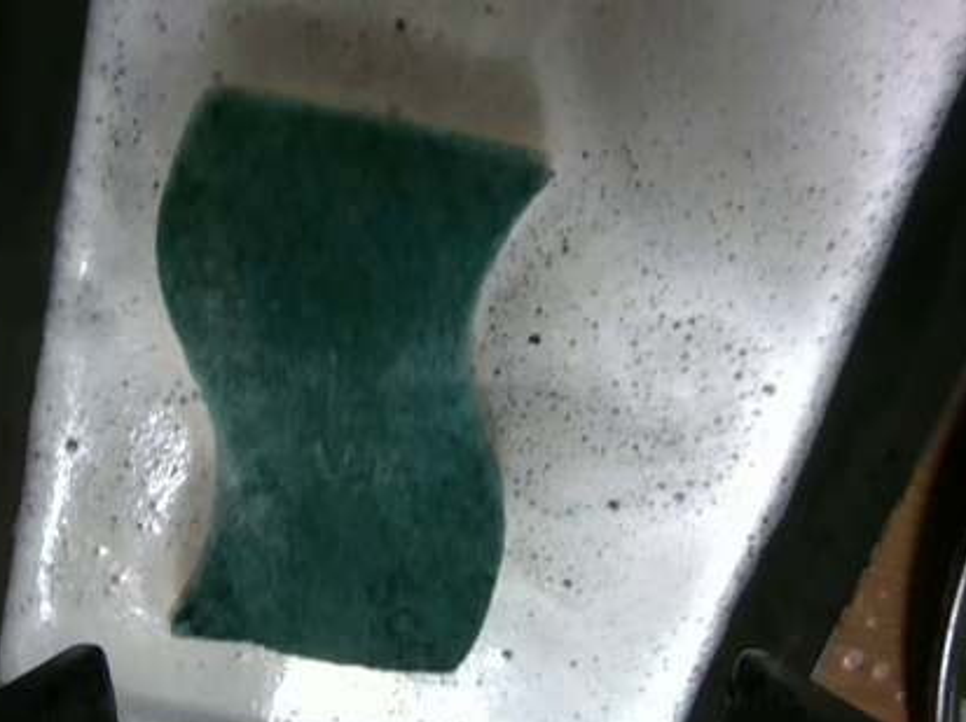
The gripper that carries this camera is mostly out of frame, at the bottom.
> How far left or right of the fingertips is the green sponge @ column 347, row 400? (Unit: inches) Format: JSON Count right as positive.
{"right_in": -0.6}
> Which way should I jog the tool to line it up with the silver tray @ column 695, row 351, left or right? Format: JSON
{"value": "right"}
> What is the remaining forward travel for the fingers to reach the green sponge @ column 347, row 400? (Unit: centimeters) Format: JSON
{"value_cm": 8.5}
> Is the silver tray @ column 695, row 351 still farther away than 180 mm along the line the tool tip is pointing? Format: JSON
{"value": false}
